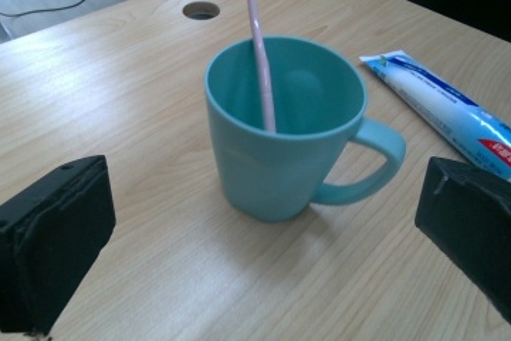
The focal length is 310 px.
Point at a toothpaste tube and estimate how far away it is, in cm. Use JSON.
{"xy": [483, 138], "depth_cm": 24.8}
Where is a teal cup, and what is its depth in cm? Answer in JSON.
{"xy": [273, 165], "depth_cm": 16.0}
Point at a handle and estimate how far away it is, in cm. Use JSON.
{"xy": [376, 137], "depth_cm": 15.7}
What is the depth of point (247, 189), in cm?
19.5
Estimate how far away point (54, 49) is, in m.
0.339
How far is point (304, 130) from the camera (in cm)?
23.0
